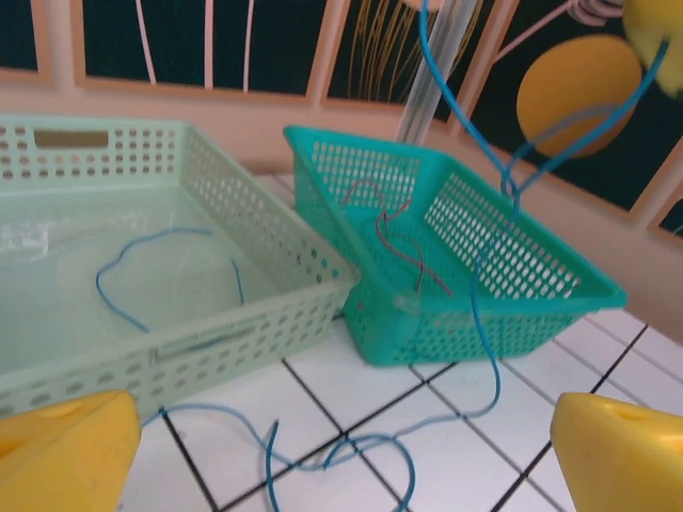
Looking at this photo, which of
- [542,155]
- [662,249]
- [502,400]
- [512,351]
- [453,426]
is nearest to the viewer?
[453,426]

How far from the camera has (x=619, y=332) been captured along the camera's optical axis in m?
0.537

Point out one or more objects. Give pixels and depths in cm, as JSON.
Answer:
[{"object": "worktop", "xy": [630, 368], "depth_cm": 47.5}, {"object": "pale green basket", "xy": [267, 320], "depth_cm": 28.7}, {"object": "teal basket", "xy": [502, 267], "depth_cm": 49.6}]

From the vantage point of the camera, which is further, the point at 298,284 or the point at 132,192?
the point at 132,192

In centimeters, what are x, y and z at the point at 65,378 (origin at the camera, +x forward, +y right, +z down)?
(20.0, -13.1, 5.7)

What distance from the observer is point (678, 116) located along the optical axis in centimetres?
56.0

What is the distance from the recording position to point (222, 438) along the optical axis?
27.5 centimetres

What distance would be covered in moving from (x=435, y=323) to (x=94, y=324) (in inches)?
10.22

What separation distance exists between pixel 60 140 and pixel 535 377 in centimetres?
53.7

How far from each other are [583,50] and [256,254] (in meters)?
0.580

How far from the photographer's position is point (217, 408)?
0.293 meters

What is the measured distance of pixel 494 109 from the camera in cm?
73.9

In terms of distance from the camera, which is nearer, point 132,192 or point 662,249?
point 132,192

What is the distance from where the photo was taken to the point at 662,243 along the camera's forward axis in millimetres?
595

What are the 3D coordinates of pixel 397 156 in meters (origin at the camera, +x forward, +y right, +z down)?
(0.597, 0.082, -0.144)

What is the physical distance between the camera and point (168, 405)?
0.928ft

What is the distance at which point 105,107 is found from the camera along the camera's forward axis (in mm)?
482

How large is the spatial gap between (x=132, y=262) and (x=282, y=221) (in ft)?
0.475
